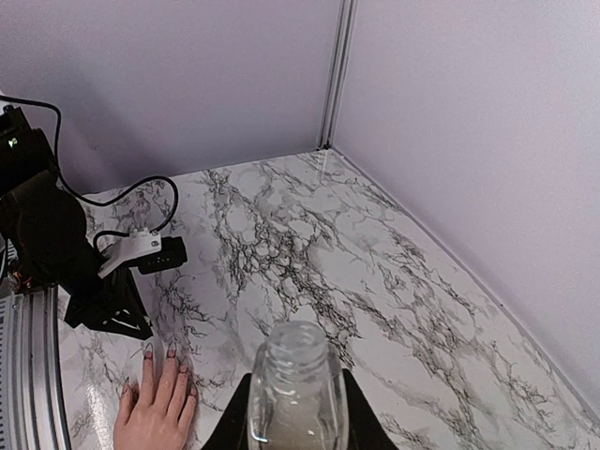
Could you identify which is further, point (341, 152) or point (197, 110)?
point (341, 152)

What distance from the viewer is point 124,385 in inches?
12.98

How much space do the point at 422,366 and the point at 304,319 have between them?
190mm

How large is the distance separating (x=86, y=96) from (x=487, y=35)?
788 mm

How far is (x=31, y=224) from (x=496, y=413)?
0.58 meters

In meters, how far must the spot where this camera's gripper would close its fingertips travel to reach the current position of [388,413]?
0.35

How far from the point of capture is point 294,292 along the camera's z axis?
0.50 m

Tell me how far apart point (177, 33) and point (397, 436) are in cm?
79.9

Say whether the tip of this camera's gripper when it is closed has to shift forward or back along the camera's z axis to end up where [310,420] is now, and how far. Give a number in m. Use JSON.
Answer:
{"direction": "back", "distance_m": 0.026}

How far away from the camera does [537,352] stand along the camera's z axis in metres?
0.42

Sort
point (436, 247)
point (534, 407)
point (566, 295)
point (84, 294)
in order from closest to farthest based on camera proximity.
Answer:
point (84, 294) → point (534, 407) → point (566, 295) → point (436, 247)

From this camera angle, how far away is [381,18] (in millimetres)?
632

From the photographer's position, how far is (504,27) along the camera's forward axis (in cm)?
39.5

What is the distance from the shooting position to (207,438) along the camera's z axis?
31.2 cm

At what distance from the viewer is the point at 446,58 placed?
524mm

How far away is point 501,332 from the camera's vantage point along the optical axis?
460 mm

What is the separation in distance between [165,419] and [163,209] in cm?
42.1

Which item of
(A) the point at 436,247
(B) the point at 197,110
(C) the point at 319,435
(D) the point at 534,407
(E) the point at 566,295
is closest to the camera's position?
(C) the point at 319,435

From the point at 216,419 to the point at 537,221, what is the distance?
0.57m

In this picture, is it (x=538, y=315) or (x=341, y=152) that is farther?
(x=341, y=152)

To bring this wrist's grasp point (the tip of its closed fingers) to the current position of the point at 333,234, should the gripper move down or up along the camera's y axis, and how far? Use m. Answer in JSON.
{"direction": "up", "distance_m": 0.028}

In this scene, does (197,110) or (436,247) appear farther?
(197,110)

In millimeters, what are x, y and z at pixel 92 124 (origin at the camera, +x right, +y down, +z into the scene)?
(-435, -214, 592)

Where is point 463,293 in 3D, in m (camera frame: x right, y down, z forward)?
(0.313, 0.130, 0.524)

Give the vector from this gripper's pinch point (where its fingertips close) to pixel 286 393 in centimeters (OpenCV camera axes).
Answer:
(-0.3, -0.7, -1.7)

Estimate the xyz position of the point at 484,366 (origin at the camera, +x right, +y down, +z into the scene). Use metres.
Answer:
(0.301, 0.224, 0.411)

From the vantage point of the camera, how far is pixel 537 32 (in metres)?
0.35
